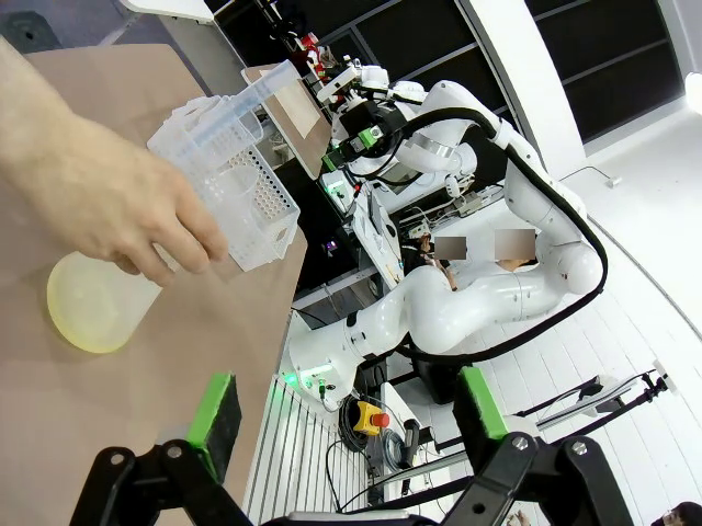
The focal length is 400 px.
Question: From where this photo was taken, how far away is the spot at (609, 86)? [feet] Return JSON.
Answer: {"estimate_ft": 12.4}

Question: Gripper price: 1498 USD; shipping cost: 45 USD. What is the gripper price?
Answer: 1498 USD

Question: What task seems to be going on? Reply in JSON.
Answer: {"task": "handling plastic containers on a table by hand"}

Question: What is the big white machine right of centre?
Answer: A robot arm

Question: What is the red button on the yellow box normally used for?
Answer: It is normally used as an emergency stop to halt a machine quickly.

